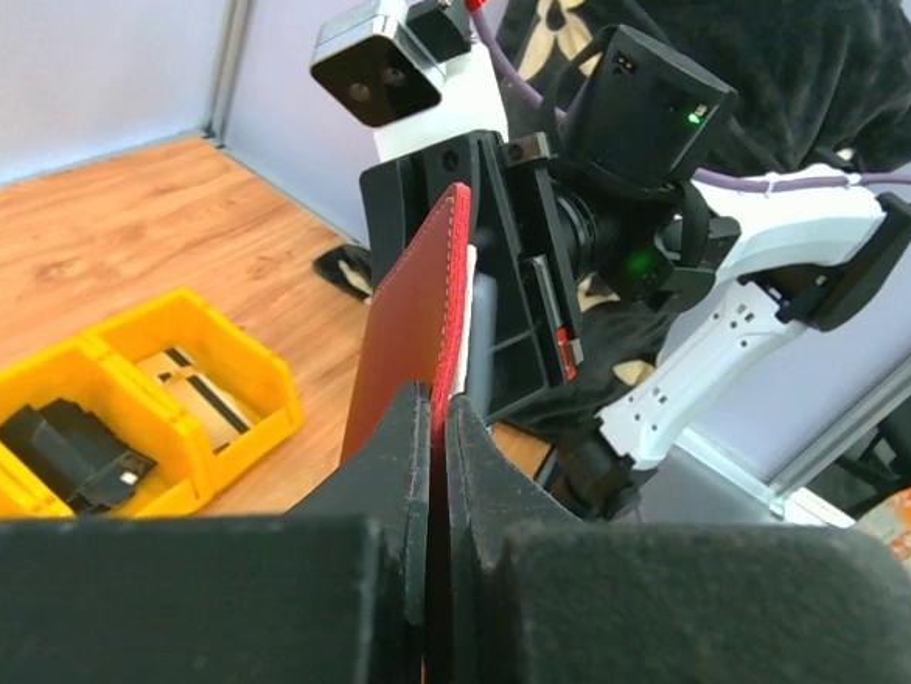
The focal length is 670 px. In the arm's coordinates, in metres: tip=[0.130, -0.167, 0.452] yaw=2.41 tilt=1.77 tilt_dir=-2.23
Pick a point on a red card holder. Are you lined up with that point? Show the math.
Red card holder: at (417, 303)
Spot straight below the gripper: (442, 401)
Offset right in the picture ≈ -0.009 m
Offset up in the picture ≈ 0.025 m
Picture right, in the arm's axes = (cos(yaw), sin(yaw)) = (cos(2.41), sin(2.41)) = (-0.744, 0.668)
Picture up, in the arm's axes = (-sin(yaw), cos(yaw)) = (-0.668, -0.744)
Move = offset right × picture right + offset up × picture up = -0.009 × (-0.744, 0.668) + 0.025 × (-0.668, -0.744) = (-0.010, -0.025) m
Goal = tip + move = (0.130, -0.167) + (-0.010, -0.025) = (0.120, -0.192) m
Distance to move = √((-0.010)² + (-0.025)²) = 0.027 m
Lined up (within 0.02 m)? 0.027 ≥ 0.02, so no
